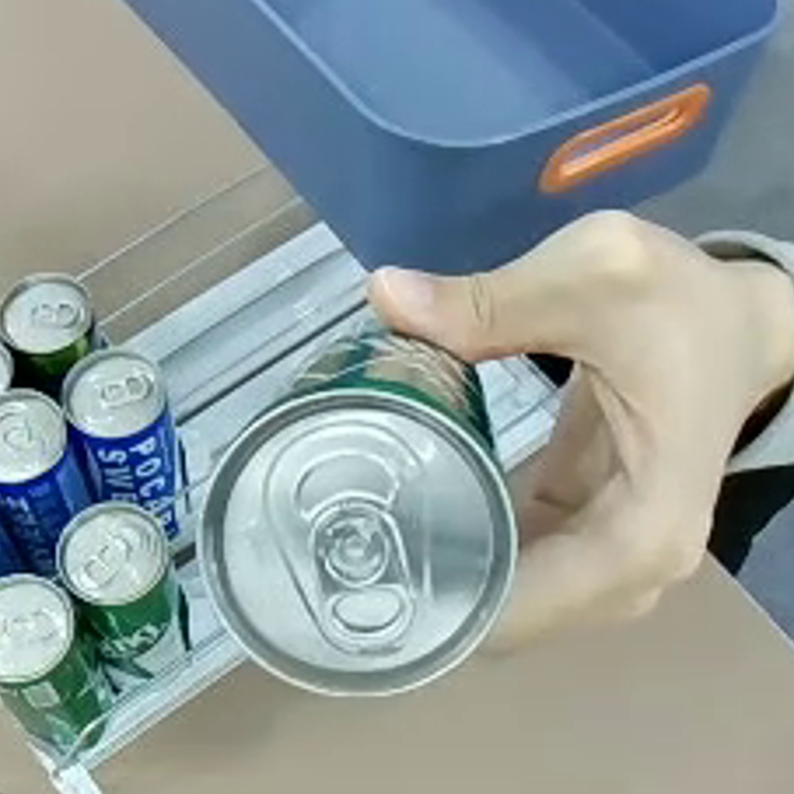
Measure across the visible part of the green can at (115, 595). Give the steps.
True size ≈ 4.6 cm
Opposite edges: (79, 611), (172, 571)
Size in pixels = √((172 - 79)² + (611 - 571)²) = 101 px
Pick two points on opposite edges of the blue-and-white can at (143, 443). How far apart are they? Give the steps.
True size ≈ 4.8 cm
Opposite edges: (84, 460), (178, 434)
Size in pixels = √((178 - 84)² + (460 - 434)²) = 98 px
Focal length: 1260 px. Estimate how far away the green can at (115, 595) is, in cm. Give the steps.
Depth = focal length · true size / size in pixels = 1260 · 4.6 / 101 = 57.4 cm
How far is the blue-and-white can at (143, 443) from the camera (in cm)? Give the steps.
Depth = focal length · true size / size in pixels = 1260 · 4.8 / 98 = 61.7 cm
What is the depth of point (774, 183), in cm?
59.7
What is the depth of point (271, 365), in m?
0.763
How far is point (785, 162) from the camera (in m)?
0.586
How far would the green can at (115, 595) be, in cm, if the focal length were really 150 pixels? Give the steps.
Depth = focal length · true size / size in pixels = 150 · 4.6 / 101 = 6.8 cm
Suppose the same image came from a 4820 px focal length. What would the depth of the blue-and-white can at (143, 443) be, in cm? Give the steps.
Depth = focal length · true size / size in pixels = 4820 · 4.8 / 98 = 236.1 cm
